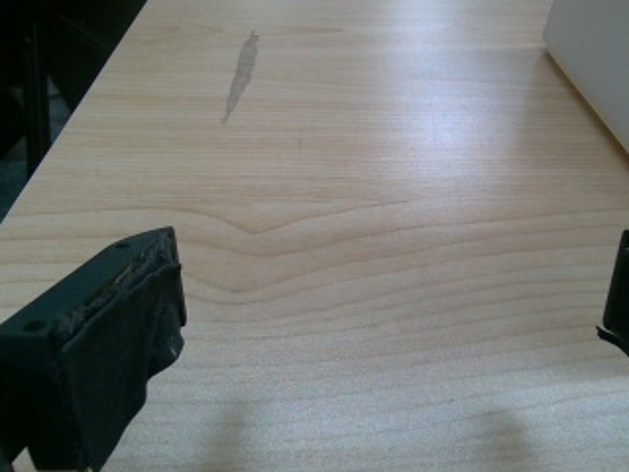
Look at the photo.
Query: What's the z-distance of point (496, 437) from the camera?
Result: 4.2 in
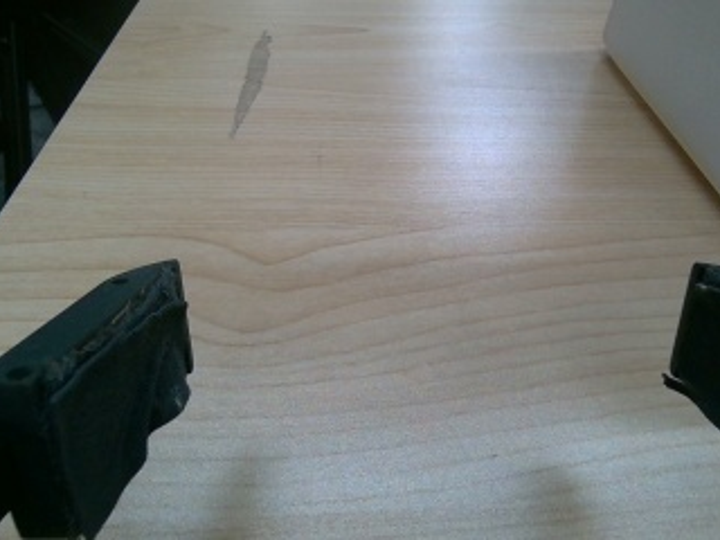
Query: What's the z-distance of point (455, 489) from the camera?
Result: 4.3 in
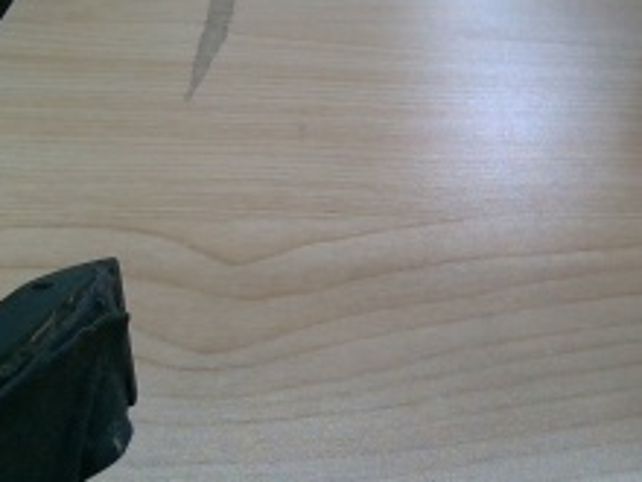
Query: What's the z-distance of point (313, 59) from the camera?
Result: 8.4 in
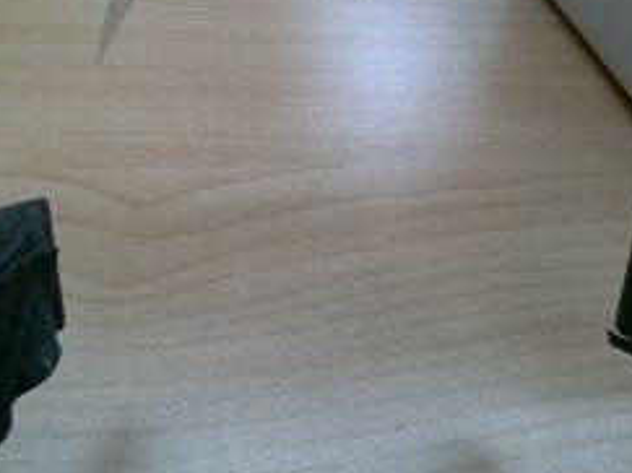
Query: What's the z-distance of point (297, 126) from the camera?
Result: 6.8 in
